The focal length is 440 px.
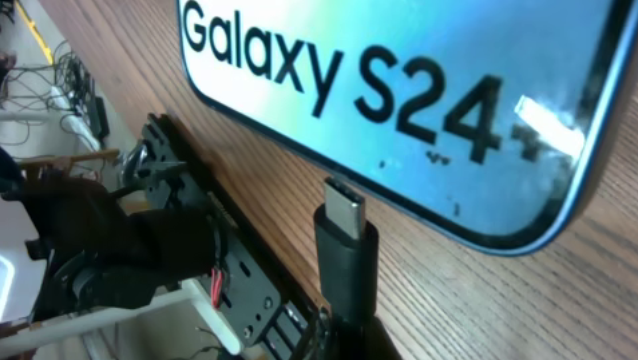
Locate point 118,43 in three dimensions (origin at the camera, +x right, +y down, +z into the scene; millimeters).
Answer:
(-236, -162, 533)

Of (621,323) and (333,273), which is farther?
(621,323)

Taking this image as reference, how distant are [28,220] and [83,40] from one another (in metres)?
0.400

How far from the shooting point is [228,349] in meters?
1.789

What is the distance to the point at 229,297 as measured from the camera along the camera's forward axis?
0.385m

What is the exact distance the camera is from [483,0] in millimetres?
42

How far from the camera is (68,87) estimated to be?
274.4cm

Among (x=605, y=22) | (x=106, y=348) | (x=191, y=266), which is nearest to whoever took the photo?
(x=605, y=22)

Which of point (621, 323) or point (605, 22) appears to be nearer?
point (605, 22)

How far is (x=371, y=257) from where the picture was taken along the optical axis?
0.086m

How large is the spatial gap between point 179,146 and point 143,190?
58 millimetres

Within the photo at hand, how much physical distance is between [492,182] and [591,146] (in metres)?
0.010

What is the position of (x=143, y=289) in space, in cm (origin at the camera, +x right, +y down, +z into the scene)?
(-11.5, 7.3, 29.8)

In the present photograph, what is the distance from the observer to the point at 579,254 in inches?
8.99

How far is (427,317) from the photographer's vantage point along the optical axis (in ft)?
0.956

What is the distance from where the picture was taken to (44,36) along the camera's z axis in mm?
2931

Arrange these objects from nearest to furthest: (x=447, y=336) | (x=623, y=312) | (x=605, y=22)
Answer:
(x=605, y=22) < (x=623, y=312) < (x=447, y=336)

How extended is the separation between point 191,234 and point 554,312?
0.880 feet

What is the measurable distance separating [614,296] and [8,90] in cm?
392.5

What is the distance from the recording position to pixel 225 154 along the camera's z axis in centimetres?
41.8

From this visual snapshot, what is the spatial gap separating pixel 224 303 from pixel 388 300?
155 millimetres

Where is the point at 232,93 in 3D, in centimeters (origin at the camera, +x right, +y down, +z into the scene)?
(-1.4, -1.4, 7.3)

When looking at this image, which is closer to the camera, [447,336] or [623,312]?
[623,312]
